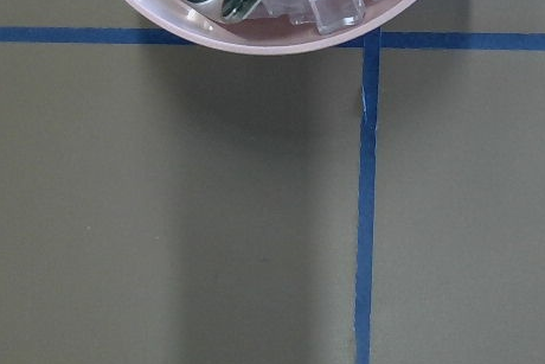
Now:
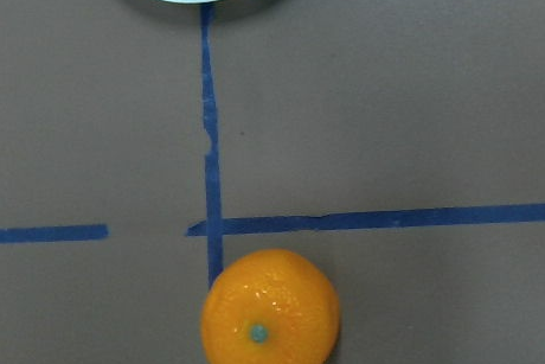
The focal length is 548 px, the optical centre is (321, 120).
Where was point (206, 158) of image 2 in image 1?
out of view
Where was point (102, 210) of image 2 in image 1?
out of view
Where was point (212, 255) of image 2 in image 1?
out of view
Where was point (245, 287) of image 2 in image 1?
out of view
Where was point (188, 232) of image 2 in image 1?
out of view
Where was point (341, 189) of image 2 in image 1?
out of view
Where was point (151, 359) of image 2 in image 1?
out of view
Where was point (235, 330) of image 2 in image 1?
out of view
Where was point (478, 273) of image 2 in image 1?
out of view
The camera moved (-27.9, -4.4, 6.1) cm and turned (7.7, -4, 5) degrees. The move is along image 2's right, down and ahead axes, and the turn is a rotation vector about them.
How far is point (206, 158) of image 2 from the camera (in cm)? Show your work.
In image 1: out of view, so can't triangulate
Depth ≈ 34.8 cm
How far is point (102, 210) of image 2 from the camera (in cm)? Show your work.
In image 1: out of view, so can't triangulate
Depth ≈ 35.7 cm
